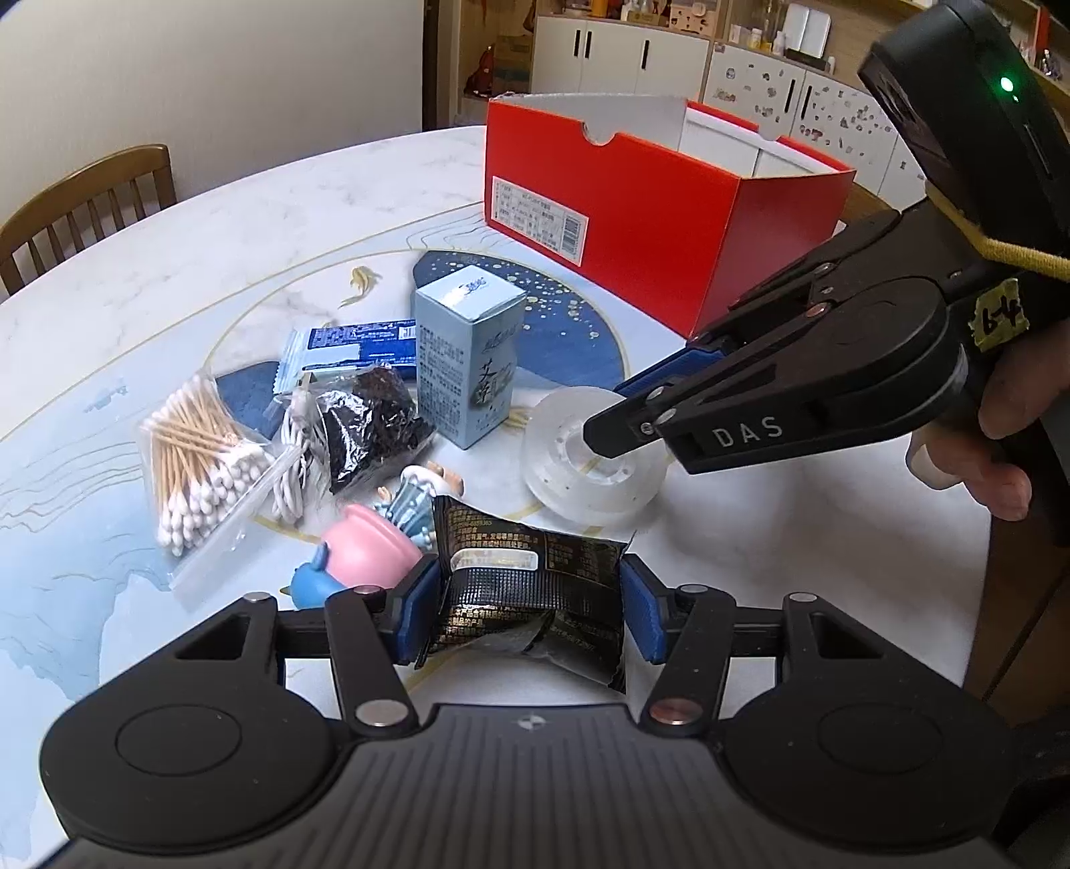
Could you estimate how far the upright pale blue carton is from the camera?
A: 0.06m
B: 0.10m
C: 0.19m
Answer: C: 0.19m
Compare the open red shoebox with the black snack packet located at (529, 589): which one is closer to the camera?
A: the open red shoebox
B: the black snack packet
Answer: B: the black snack packet
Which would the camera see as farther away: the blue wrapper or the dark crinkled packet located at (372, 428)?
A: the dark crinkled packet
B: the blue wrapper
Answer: B: the blue wrapper
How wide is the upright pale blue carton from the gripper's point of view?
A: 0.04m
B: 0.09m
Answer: A: 0.04m
